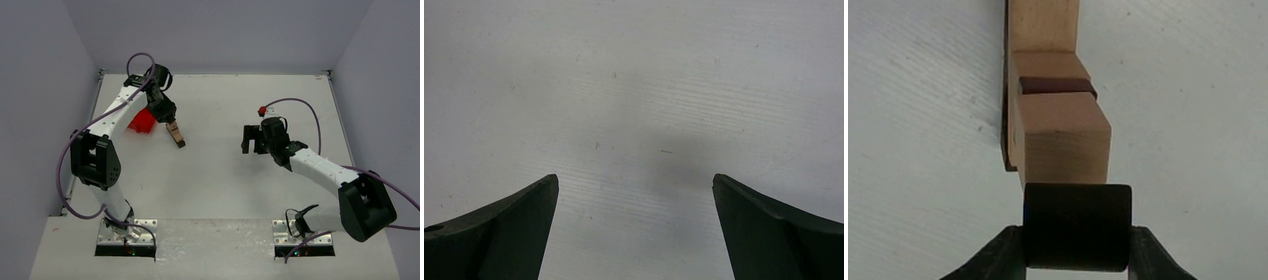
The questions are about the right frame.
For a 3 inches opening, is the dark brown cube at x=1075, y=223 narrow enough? yes
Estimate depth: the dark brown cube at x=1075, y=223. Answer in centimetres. 14.3 centimetres
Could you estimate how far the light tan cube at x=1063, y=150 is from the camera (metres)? 0.164 metres
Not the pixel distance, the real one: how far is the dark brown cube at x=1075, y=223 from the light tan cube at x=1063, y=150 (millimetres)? 31 millimetres
